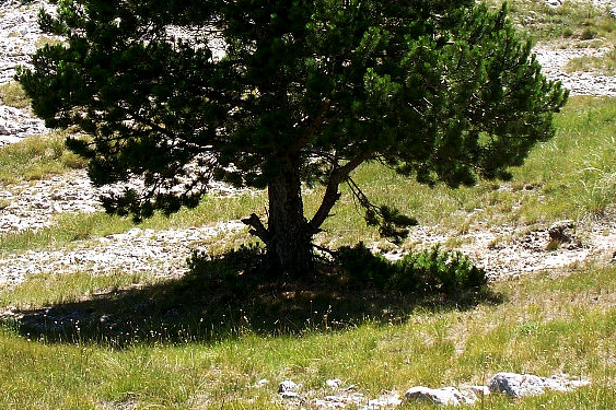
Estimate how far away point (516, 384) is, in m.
10.63
